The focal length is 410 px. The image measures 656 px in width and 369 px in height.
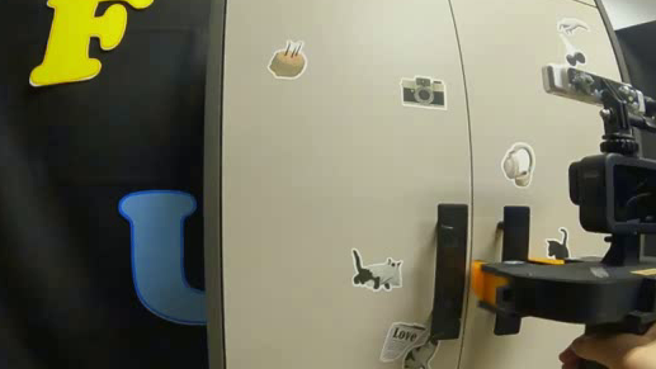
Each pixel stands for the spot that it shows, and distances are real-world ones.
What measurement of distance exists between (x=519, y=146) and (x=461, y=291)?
0.195 m

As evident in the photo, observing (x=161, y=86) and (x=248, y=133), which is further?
(x=161, y=86)

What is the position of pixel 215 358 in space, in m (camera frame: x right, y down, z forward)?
(-0.115, 0.204, 0.374)

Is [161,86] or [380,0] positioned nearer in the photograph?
[380,0]

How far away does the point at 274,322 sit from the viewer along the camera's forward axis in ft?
1.261

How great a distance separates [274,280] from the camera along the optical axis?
387mm

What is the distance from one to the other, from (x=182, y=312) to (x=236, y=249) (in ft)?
1.541

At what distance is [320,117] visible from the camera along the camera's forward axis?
15.92 inches

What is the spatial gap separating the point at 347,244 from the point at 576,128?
0.333 meters

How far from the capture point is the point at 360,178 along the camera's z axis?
1.321ft

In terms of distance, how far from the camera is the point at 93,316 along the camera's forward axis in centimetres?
71.2

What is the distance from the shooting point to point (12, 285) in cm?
66.5

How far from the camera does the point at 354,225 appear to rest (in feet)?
1.307

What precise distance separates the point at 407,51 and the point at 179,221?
56.8cm

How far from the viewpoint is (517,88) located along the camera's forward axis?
1.420ft

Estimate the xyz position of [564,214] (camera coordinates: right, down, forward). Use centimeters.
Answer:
(27.9, 2.9, 42.0)

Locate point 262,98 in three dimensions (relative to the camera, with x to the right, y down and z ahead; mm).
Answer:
(-64, -101, 400)

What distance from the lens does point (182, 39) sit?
2.630 ft

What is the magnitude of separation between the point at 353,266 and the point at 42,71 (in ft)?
2.735

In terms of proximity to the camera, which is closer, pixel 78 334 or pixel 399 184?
pixel 399 184

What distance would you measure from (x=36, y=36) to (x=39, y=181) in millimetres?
413
